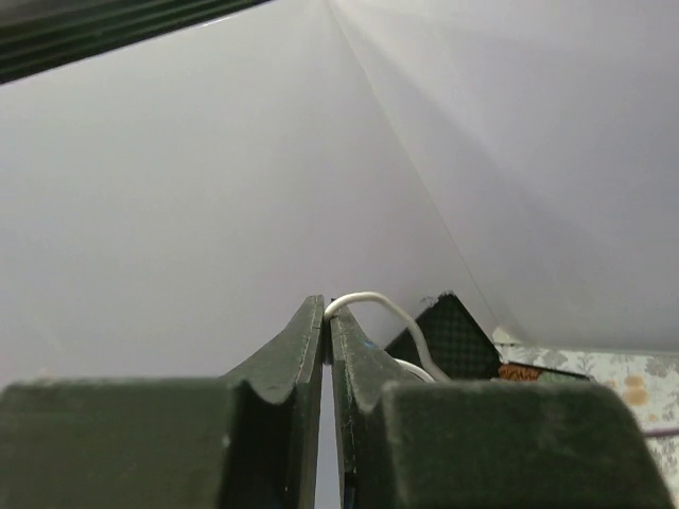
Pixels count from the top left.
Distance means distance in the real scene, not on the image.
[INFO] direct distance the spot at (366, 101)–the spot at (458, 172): 27 cm
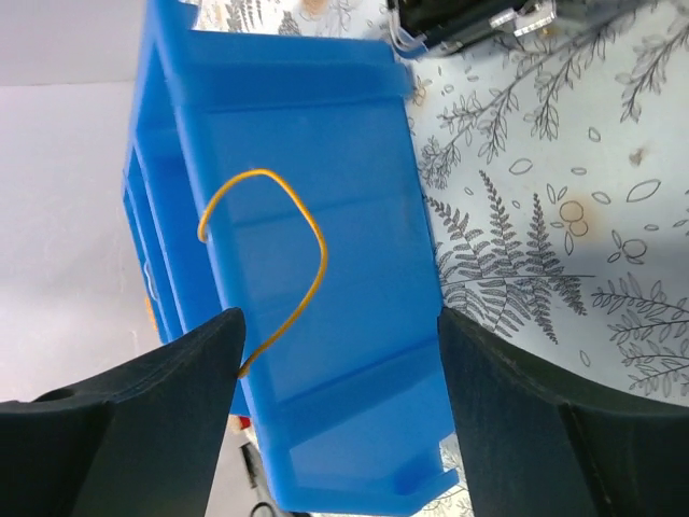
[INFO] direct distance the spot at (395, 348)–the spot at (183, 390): 13 cm
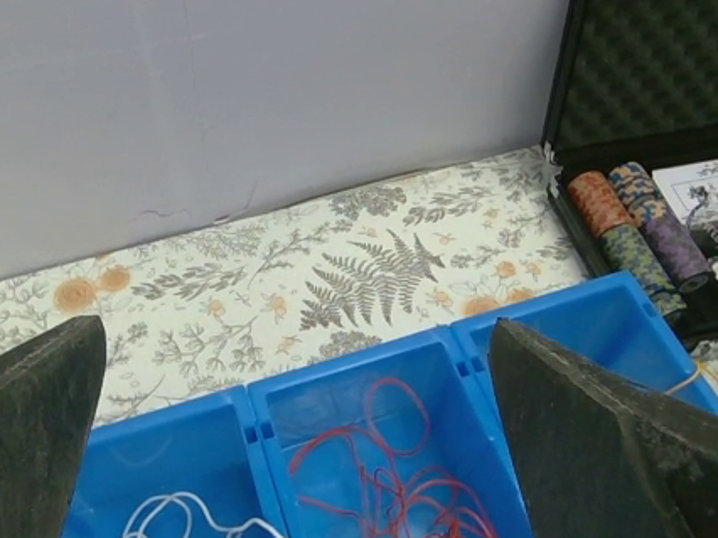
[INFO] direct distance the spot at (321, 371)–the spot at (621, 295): 24 cm
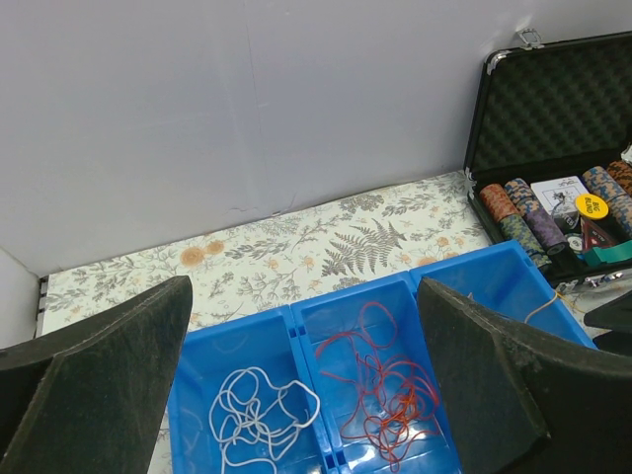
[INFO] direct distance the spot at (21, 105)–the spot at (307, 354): 42 cm
